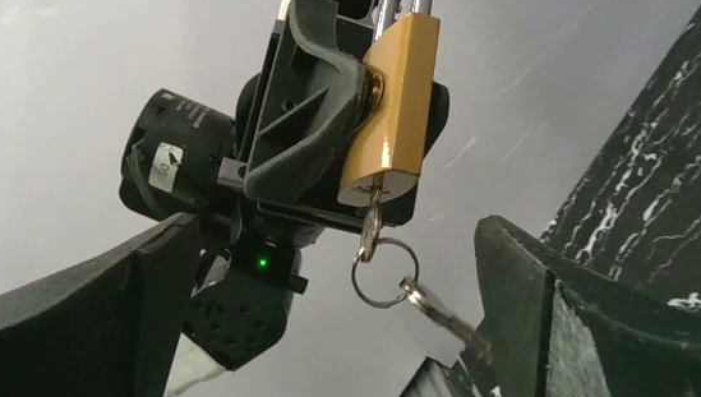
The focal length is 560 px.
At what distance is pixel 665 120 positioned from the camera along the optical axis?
0.628 m

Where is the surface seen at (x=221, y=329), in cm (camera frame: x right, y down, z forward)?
(-7.7, 7.8, 33.8)

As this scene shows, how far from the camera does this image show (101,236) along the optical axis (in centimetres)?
70.7

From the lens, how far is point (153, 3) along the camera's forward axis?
0.656 metres

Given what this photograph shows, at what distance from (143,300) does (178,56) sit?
0.614m

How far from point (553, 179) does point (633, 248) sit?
0.646 feet

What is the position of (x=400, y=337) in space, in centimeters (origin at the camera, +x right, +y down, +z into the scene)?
(7.0, 19.3, 78.5)

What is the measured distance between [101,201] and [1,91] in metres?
0.172

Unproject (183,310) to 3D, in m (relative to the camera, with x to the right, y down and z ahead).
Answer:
(-0.041, 0.028, 0.140)

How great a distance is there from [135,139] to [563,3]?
24.50 inches

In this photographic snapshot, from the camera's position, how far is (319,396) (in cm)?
79.0

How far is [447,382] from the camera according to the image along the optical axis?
2.466ft

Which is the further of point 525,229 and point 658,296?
point 525,229

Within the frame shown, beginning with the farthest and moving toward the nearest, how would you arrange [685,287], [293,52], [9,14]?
[9,14]
[685,287]
[293,52]

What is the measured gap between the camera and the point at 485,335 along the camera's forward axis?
73.2cm

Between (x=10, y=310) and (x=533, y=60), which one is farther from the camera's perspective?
(x=533, y=60)

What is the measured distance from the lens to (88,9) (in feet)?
2.129

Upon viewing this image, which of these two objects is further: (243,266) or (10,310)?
(243,266)

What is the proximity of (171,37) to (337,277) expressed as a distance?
373 millimetres

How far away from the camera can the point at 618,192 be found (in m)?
0.638

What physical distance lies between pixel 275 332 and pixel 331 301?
42.7cm

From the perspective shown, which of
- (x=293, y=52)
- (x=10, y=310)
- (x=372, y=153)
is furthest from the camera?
(x=293, y=52)

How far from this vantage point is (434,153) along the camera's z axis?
73.8 centimetres
